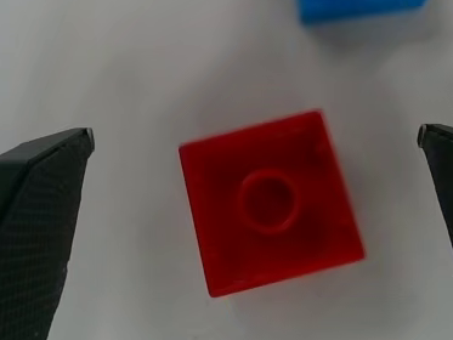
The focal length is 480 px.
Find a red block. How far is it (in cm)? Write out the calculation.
Pixel: (260, 182)
Edges: (249, 127), (288, 278)
Span in pixels = √((288 - 249)² + (278 - 127)²) = 156 px
Actual span ≈ 3.6 cm
Depth = focal length × actual span / span in pixels = 480 × 3.6 / 156 = 11.1 cm
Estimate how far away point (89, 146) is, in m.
0.105
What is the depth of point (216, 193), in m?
0.116
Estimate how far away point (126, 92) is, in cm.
14.5
